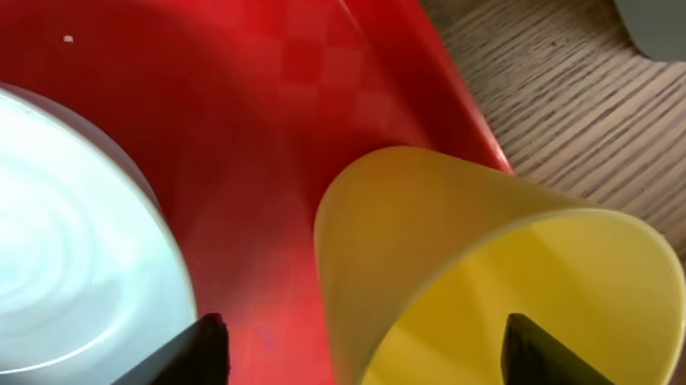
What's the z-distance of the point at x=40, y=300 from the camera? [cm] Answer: The depth is 15 cm.
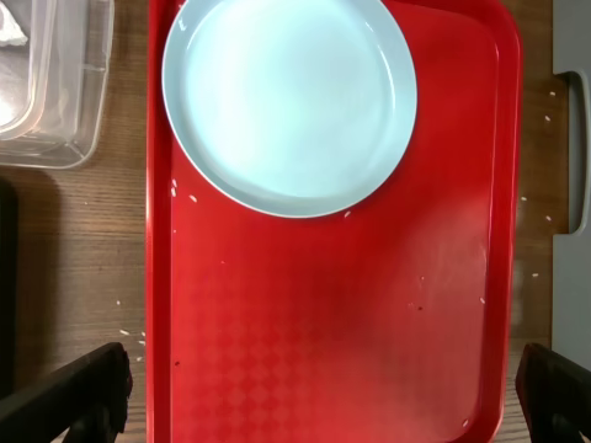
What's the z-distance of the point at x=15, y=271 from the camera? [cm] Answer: The depth is 27 cm.
